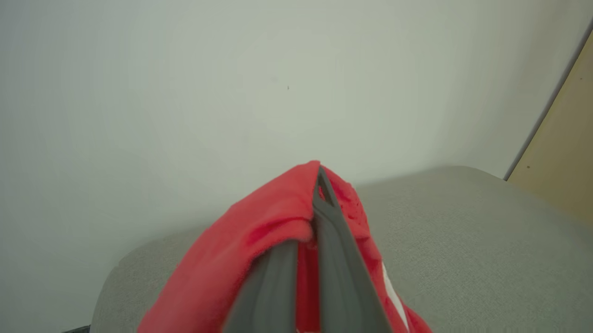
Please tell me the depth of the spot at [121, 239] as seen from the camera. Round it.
0.45 m.
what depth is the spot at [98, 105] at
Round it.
0.30 m.
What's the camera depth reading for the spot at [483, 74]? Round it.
0.56 m.
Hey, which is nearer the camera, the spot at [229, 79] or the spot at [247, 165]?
The spot at [229, 79].
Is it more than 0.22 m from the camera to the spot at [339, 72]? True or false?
True.
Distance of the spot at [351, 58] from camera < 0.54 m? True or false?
True.
